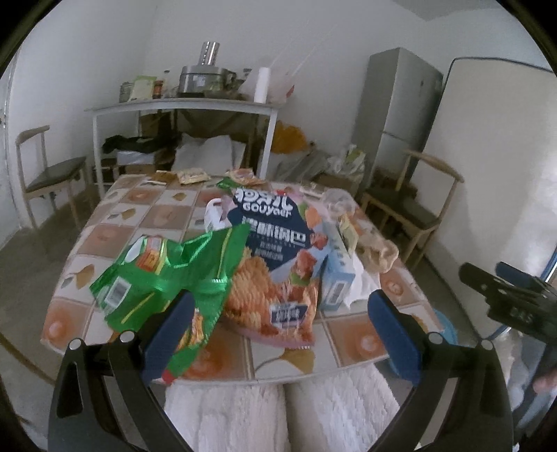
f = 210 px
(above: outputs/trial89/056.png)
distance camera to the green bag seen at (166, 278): 24.6 centimeters
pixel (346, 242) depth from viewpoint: 27.6 centimeters
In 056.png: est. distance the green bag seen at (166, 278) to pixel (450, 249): 158.8 centimeters
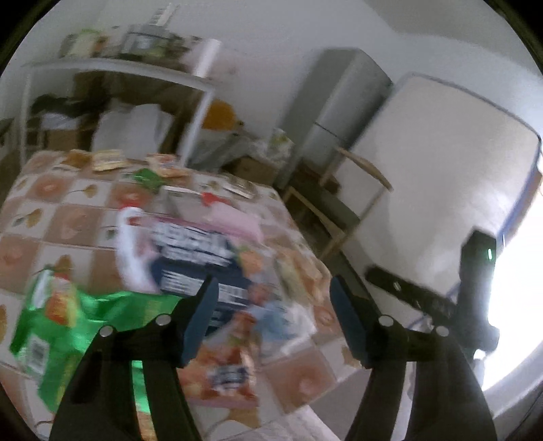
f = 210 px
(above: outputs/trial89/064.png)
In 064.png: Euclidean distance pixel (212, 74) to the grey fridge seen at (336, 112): 127.3 centimeters
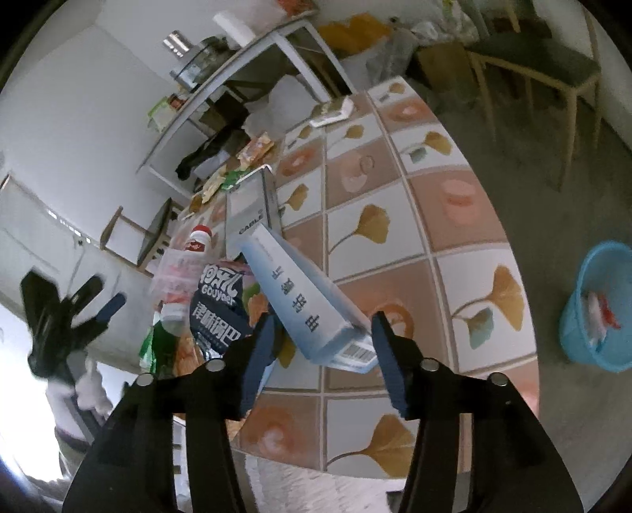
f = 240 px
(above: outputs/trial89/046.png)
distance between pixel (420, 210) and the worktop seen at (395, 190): 4.1 centimeters
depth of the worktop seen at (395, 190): 23.2 centimeters
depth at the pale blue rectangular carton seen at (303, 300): 13.4 centimeters
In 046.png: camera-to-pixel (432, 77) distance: 91.4 centimeters
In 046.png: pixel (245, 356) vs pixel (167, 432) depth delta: 3.6 centimeters
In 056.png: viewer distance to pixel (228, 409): 14.9 centimeters
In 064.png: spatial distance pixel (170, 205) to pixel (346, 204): 156.2 centimeters
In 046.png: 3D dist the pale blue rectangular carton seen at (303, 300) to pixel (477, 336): 11.8 centimeters
